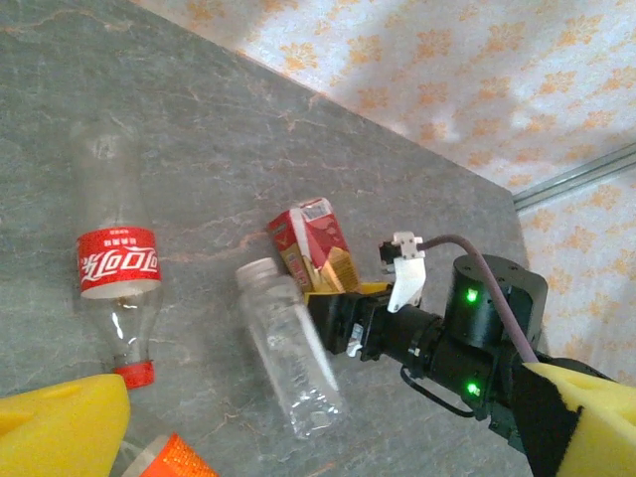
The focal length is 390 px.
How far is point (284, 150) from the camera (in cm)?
53.1
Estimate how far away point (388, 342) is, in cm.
37.5
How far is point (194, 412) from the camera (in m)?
0.36
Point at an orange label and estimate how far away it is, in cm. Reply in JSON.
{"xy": [177, 461], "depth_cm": 28.4}
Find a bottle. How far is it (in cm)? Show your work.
Pixel: (281, 325)
Opposite edges: (254, 261), (323, 429)
Size in the image = sqrt((323 - 254)^2 + (429 - 261)^2) = 182 px
Physical size: about 16.8 cm
Depth = focal length * physical size / size in the image = 390 * 16.8 / 182 = 36.0 cm
